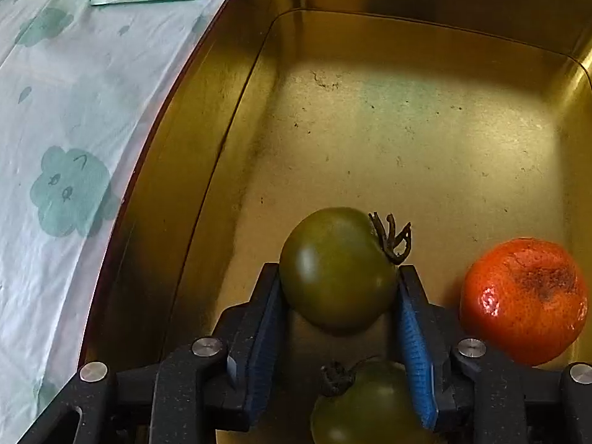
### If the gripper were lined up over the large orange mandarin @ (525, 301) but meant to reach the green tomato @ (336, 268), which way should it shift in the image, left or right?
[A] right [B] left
B

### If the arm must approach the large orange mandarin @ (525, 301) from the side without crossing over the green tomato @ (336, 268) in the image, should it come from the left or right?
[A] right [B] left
A

